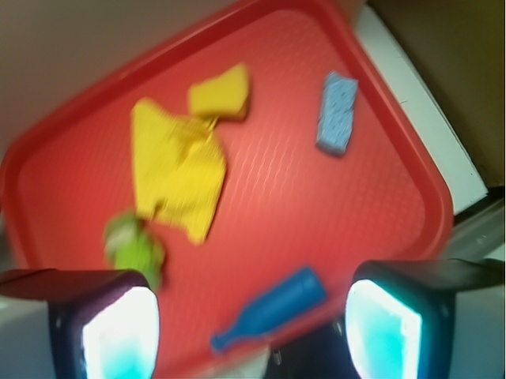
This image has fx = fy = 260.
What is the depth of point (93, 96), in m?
0.26
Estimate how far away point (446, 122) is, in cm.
22.4
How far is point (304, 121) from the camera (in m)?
0.24
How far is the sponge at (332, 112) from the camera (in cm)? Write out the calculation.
True span ~ 2.8 cm
Edges: (320, 111), (353, 116)
Span in pixels = sqrt((353 - 320)**2 + (116 - 111)**2) = 33 px
Depth = focal length * true span / span in pixels = 260 * 2.8 / 33 = 22.1 cm
